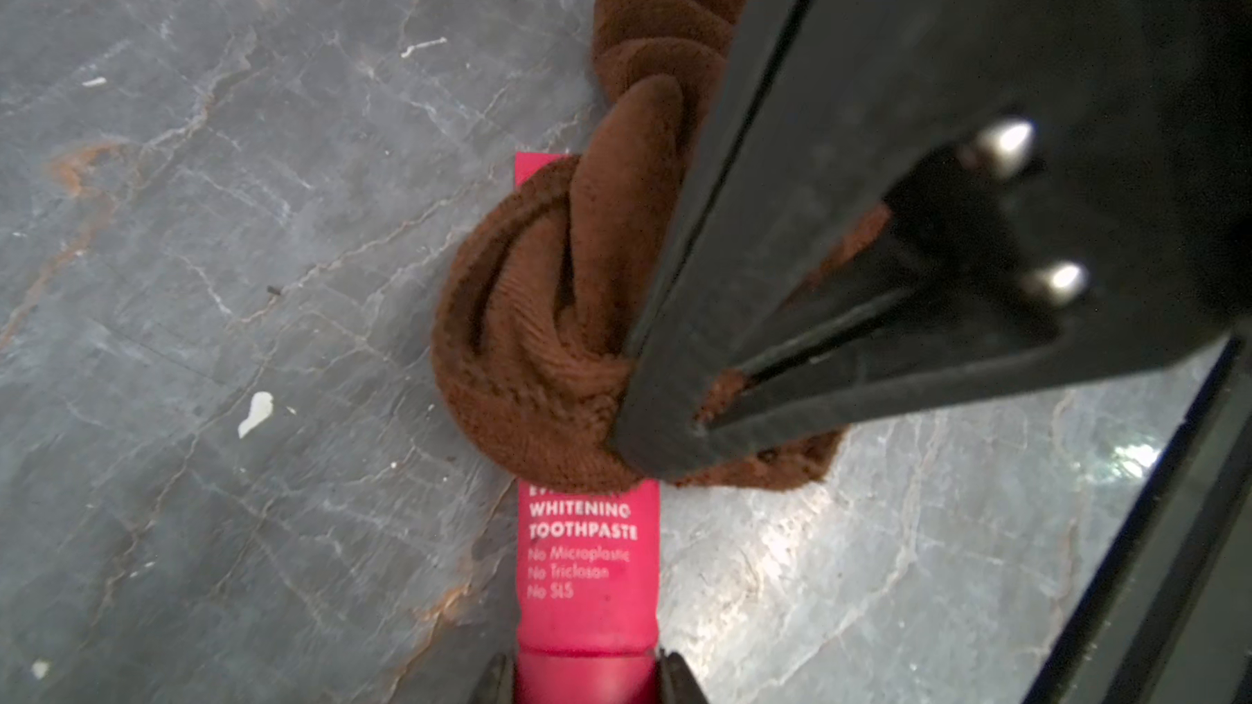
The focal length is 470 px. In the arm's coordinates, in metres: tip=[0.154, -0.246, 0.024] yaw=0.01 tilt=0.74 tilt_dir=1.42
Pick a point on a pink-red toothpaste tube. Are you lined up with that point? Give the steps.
Pink-red toothpaste tube: at (587, 565)
Spot straight below the gripper: (572, 652)
Offset right in the image ≈ -0.001 m
Offset up in the image ≈ 0.020 m
Image right, in the arm's axes = (cos(yaw), sin(yaw)) = (cos(0.01), sin(0.01)) = (1.000, 0.010)
Image up, in the arm's axes = (-sin(yaw), cos(yaw)) = (-0.010, 1.000)
Move = offset right · image right + offset up · image up = -0.001 · (1.000, 0.010) + 0.020 · (-0.010, 1.000) = (-0.001, 0.020) m
New position = tip + move = (0.154, -0.246) + (-0.001, 0.020) = (0.153, -0.226) m
Distance to move = √((-0.001)² + 0.020²) = 0.02002 m
Lined up (within 0.02 m)? 0.02002 ≥ 0.02, so no
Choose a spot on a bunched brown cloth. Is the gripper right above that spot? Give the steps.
Bunched brown cloth: at (534, 337)
Spot straight below the gripper: (572, 652)
Offset right in the image ≈ -0.011 m
Offset up in the image ≈ 0.058 m
Image right, in the arm's axes = (cos(yaw), sin(yaw)) = (cos(0.01), sin(0.01)) = (1.000, 0.010)
Image up, in the arm's axes = (-sin(yaw), cos(yaw)) = (-0.010, 1.000)
Move = offset right · image right + offset up · image up = -0.011 · (1.000, 0.010) + 0.058 · (-0.010, 1.000) = (-0.012, 0.058) m
New position = tip + move = (0.154, -0.246) + (-0.012, 0.058) = (0.142, -0.188) m
Distance to move = √((-0.012)² + 0.058²) = 0.059 m
Lined up (within 0.02 m)? 0.059 ≥ 0.02, so no
